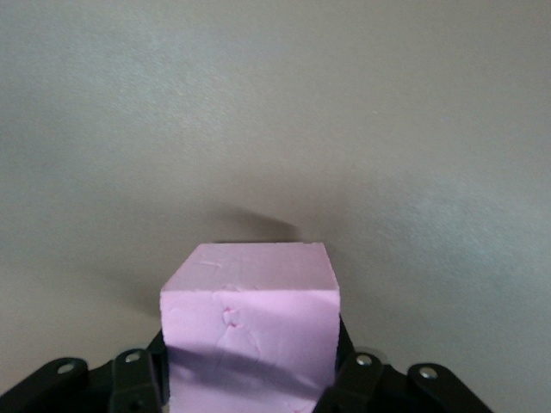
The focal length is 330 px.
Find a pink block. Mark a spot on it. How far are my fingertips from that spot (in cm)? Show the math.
Where the fingertips would meet: pixel (257, 336), depth ≈ 16.4 cm
Pink block: pixel (250, 310), depth ≈ 11.5 cm
Ahead = object depth − fingertip depth = 11.5 − 16.4 = -4.9 cm
Right of the fingertips ≈ 0.1 cm
Down from the fingertips ≈ -2.8 cm
Total distance = √(ahead² + right² + down²) = √((-4.9)² + 0.1² + (-2.8)²) = 5.6 cm
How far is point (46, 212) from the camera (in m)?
0.188
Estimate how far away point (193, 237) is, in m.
0.190
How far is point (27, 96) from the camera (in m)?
0.177
